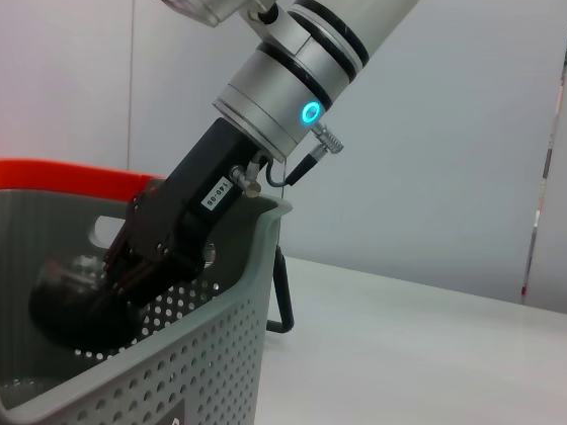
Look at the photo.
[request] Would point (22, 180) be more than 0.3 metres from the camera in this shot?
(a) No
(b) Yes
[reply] (b) Yes
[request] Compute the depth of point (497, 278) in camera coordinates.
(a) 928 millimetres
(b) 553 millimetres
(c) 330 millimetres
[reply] (a) 928 millimetres
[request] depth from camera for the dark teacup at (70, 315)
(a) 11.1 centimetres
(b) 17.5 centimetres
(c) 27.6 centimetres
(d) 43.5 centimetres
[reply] (d) 43.5 centimetres
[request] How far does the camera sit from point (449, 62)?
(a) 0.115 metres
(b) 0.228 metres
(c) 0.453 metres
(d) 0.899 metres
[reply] (d) 0.899 metres
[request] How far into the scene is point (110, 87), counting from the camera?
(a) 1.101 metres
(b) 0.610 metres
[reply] (b) 0.610 metres
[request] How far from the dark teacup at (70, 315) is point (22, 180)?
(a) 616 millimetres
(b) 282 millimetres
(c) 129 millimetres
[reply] (c) 129 millimetres
